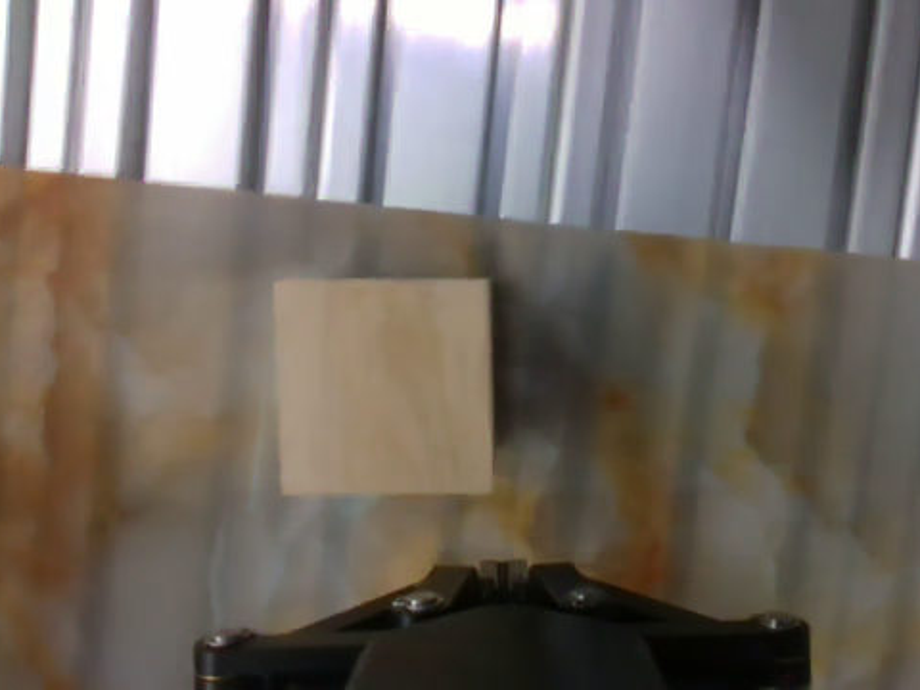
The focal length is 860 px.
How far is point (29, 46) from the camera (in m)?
0.29
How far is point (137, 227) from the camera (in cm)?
29.2
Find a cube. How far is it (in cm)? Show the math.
Position in the image: (386, 390)
Edges: (276, 387), (491, 387)
Span in pixels = 491 - 276 = 215 px
Physical span ~ 6.0 cm
Depth = focal length * physical span / span in pixels = 860 * 6.0 / 215 = 24.0 cm
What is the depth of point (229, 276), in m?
0.29
